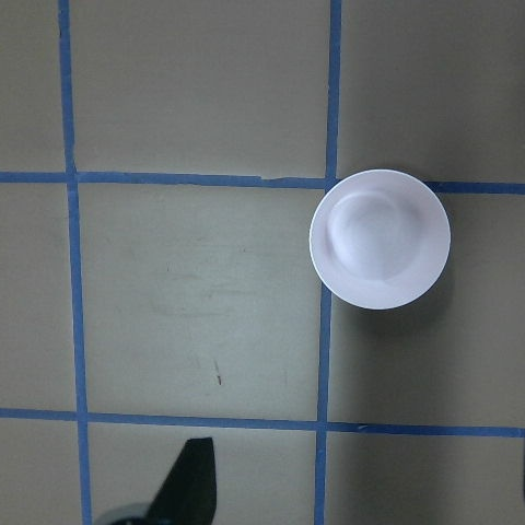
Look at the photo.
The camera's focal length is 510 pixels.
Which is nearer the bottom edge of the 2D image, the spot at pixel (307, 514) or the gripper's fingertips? The spot at pixel (307, 514).
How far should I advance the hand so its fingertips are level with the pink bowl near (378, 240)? Approximately 31.7 cm.
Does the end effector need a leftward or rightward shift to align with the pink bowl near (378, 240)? Right.
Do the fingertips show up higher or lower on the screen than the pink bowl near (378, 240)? Lower.
